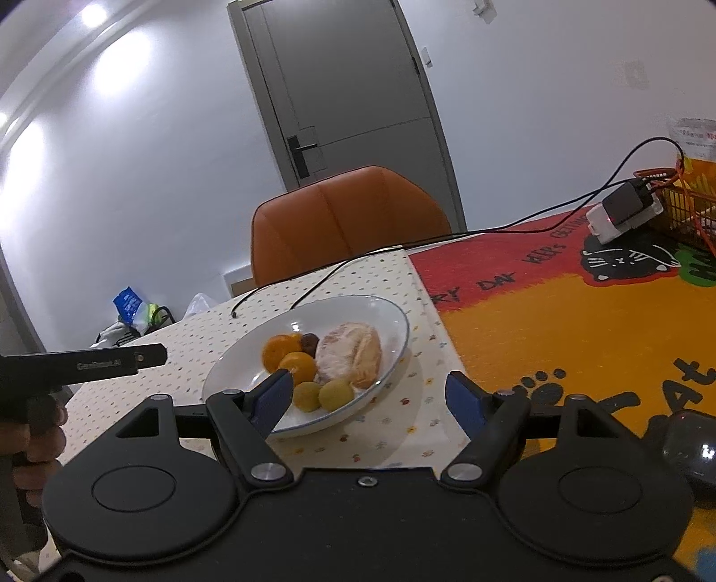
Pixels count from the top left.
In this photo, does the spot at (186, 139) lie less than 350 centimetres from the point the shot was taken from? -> yes
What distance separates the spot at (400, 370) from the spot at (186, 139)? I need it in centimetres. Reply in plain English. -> The spot at (400, 370) and the spot at (186, 139) sit about 184.6 centimetres from each other.
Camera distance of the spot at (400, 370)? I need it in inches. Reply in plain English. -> In camera coordinates, the spot at (400, 370) has a depth of 11.5 inches.
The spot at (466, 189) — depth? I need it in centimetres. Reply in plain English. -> The spot at (466, 189) sits 160.3 centimetres from the camera.
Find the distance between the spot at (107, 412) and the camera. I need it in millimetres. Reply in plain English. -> In this image, the depth of the spot at (107, 412) is roughly 367 millimetres.
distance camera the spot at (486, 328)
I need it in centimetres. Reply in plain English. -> The camera is separated from the spot at (486, 328) by 31.6 centimetres.
